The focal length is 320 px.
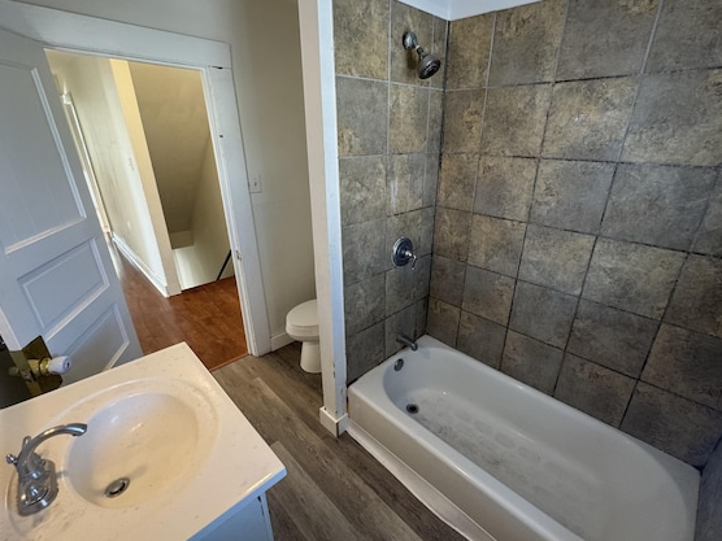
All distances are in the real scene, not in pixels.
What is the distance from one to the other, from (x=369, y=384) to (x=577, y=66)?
5.45ft

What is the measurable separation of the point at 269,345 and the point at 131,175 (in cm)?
216

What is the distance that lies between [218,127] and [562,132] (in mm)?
1713

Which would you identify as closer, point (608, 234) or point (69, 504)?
point (69, 504)

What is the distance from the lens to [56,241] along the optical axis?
4.33 feet

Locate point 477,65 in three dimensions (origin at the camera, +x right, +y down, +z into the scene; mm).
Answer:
(536, -936, 1448)

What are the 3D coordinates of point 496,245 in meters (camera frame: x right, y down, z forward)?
(0.70, -0.12, 1.61)

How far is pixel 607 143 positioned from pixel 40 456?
1.94 m

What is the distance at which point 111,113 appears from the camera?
9.80 ft

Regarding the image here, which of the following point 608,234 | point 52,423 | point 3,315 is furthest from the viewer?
point 608,234

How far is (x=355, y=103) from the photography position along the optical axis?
4.14 feet

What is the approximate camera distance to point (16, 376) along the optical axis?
1280 mm

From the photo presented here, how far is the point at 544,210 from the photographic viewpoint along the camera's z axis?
4.58ft

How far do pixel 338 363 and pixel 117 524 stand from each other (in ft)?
3.40

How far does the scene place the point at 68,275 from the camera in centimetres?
139

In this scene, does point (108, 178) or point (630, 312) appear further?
point (108, 178)

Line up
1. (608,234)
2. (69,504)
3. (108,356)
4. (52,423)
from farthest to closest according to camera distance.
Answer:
1. (108,356)
2. (608,234)
3. (52,423)
4. (69,504)

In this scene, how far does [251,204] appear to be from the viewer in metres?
2.05

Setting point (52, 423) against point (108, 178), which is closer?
point (52, 423)

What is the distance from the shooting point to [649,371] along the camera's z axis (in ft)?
4.12

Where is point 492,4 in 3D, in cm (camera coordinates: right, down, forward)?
(56, -112, 133)

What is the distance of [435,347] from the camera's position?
198 cm

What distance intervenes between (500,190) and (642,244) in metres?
0.60
